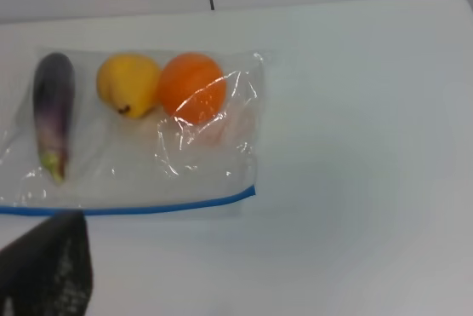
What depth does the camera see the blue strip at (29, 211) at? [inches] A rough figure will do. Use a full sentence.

The camera is separated from the blue strip at (29, 211) by 20in.

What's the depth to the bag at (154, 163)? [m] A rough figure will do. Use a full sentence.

The distance from the camera to the bag at (154, 163) is 0.53m.

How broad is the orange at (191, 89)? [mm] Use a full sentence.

To fit around the orange at (191, 89), the fingers should spread 74mm.

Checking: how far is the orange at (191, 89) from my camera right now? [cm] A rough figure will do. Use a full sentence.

The orange at (191, 89) lies at roughly 55cm from the camera.

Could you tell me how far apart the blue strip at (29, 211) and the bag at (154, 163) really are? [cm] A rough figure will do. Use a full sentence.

Between the blue strip at (29, 211) and the bag at (154, 163), the distance is 12cm.

